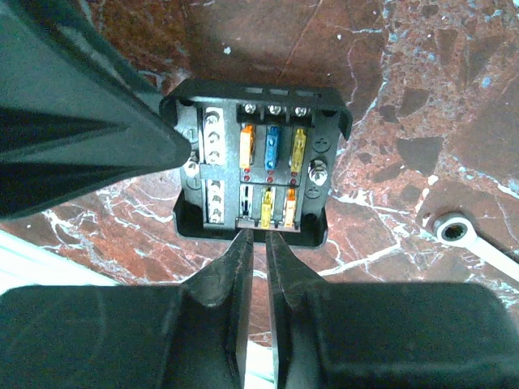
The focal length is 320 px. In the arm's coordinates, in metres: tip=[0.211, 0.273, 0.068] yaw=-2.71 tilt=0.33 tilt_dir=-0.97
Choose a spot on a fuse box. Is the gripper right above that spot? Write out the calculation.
Fuse box: pixel (256, 172)
Where the gripper would land: (255, 198)
Gap right in the picture ~ 0.001 m
Gap up in the picture ~ 0.017 m
Picture right, in the arm's axes = (cos(yaw), sin(yaw)) = (cos(-2.71), sin(-2.71)) = (-0.908, -0.418)
Picture up, in the arm's axes = (-sin(yaw), cos(yaw)) = (0.418, -0.908)
Move = gap right * picture right + gap up * picture up = 0.001 * (-0.908, -0.418) + 0.017 * (0.418, -0.908) = (0.006, -0.016) m
New position = tip + move = (0.211, 0.273) + (0.006, -0.016) = (0.217, 0.257) m
Distance to move = sqrt(0.006**2 + (-0.016)**2) = 0.017 m
Lined up (within 0.02 m)? 0.017 < 0.02, so yes
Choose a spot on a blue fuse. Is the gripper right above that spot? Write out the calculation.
Blue fuse: pixel (272, 133)
Where the gripper would land: (255, 198)
Gap right in the picture ~ 0.009 m
Gap up in the picture ~ 0.040 m
Picture right, in the arm's axes = (cos(yaw), sin(yaw)) = (cos(-2.71), sin(-2.71)) = (-0.908, -0.418)
Picture up, in the arm's axes = (-sin(yaw), cos(yaw)) = (0.418, -0.908)
Move = gap right * picture right + gap up * picture up = 0.009 * (-0.908, -0.418) + 0.040 * (0.418, -0.908) = (0.009, -0.040) m
New position = tip + move = (0.211, 0.273) + (0.009, -0.040) = (0.220, 0.233) m
Distance to move = sqrt(0.009**2 + (-0.040)**2) = 0.041 m
Lined up (within 0.02 m)? 0.041 >= 0.02, so no
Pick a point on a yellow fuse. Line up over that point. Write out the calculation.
Yellow fuse: pixel (298, 153)
Where the gripper would land: (255, 198)
Gap right in the picture ~ 0.022 m
Gap up in the picture ~ 0.031 m
Picture right, in the arm's axes = (cos(yaw), sin(yaw)) = (cos(-2.71), sin(-2.71)) = (-0.908, -0.418)
Picture up, in the arm's axes = (-sin(yaw), cos(yaw)) = (0.418, -0.908)
Move = gap right * picture right + gap up * picture up = 0.022 * (-0.908, -0.418) + 0.031 * (0.418, -0.908) = (-0.007, -0.037) m
New position = tip + move = (0.211, 0.273) + (-0.007, -0.037) = (0.204, 0.236) m
Distance to move = sqrt((-0.007)**2 + (-0.037)**2) = 0.038 m
Lined up before moving (within 0.02 m)? 0.038 >= 0.02, so no
